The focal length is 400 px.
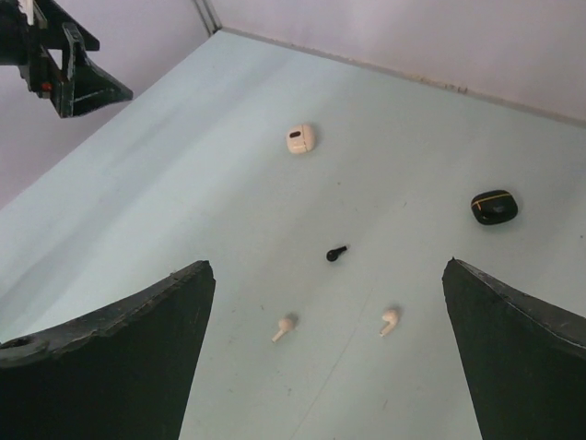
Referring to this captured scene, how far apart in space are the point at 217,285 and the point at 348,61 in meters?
0.504

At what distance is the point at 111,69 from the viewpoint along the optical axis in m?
0.868

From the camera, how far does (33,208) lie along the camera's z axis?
73.5cm

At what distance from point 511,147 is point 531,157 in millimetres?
31

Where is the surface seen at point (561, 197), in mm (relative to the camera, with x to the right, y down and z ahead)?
(345, -28, 477)

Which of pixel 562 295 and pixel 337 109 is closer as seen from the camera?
pixel 562 295

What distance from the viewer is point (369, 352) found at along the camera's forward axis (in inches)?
17.21

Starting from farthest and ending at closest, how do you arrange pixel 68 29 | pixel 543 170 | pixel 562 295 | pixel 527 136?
1. pixel 527 136
2. pixel 543 170
3. pixel 562 295
4. pixel 68 29

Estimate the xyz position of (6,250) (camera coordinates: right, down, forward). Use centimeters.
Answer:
(-46.7, 5.0, 69.1)

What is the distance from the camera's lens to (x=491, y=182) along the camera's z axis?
51.8 cm

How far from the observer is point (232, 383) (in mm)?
462

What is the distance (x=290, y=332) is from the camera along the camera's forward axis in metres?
0.477

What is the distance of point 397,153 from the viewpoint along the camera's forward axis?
1.938 feet

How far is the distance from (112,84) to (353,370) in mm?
416

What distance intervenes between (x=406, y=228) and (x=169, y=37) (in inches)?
28.88

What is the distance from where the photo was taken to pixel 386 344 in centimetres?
43.7

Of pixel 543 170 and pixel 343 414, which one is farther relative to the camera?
pixel 543 170

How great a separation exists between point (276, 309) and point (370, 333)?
122 mm

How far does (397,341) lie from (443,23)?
0.475 m

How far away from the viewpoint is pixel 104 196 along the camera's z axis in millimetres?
706

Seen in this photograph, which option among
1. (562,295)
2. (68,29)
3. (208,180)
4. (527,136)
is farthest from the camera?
(208,180)

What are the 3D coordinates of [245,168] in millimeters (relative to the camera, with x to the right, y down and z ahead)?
(-75, -84, 656)
